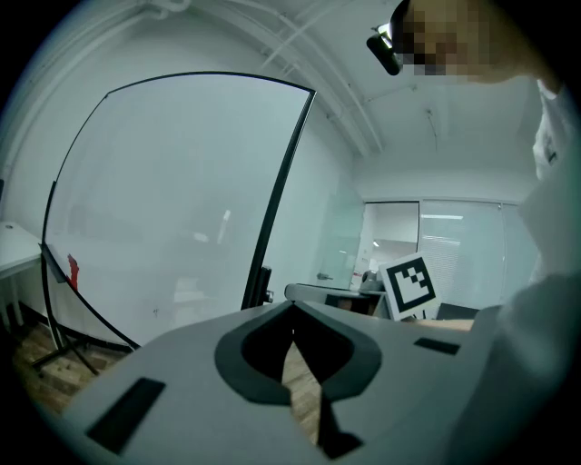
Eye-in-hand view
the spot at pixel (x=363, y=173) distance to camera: 220.5 centimeters
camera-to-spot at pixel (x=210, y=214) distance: 95.8 centimeters
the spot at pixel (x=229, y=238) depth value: 107.1 centimeters
